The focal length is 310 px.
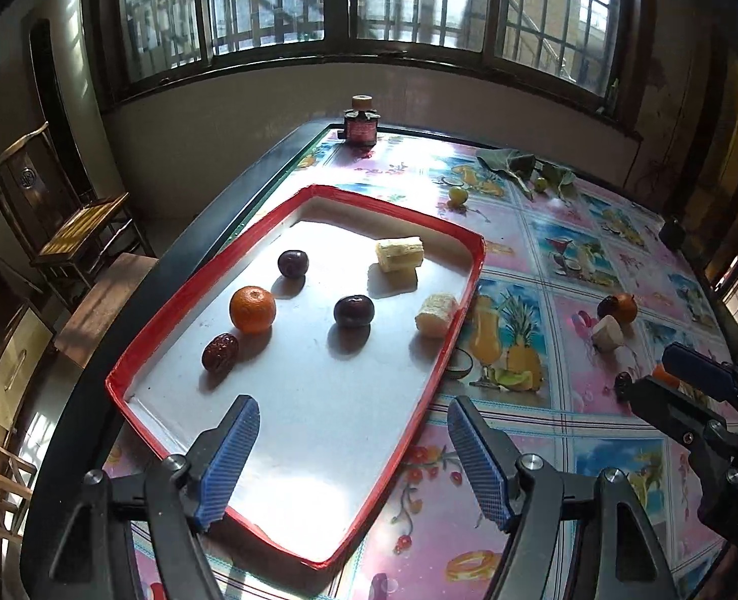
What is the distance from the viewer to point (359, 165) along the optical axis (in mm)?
428

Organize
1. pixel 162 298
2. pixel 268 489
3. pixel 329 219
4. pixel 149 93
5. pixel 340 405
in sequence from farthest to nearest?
1. pixel 149 93
2. pixel 329 219
3. pixel 162 298
4. pixel 340 405
5. pixel 268 489

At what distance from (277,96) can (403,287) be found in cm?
119.6

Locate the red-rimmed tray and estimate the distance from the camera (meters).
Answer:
(463, 299), 0.240 meters

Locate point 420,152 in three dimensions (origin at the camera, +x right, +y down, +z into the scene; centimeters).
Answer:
(8.8, -24.7, 47.6)

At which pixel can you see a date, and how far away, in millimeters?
[219, 352], 194 millimeters

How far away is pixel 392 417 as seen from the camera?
0.189m

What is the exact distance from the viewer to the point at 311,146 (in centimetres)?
48.2

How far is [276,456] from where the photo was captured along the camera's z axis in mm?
168

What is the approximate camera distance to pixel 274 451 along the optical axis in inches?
6.67

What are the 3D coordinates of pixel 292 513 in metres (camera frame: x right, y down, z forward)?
(-0.043, 0.123, 0.145)

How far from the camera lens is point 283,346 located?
0.723ft

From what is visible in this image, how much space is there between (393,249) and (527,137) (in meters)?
1.168

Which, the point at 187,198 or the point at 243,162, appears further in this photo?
the point at 187,198

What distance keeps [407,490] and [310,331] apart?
13.3 cm

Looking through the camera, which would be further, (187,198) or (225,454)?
(187,198)

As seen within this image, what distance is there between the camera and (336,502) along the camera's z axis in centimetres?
15.2

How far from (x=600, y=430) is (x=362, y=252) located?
0.265 m

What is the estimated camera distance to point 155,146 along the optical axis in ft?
3.859
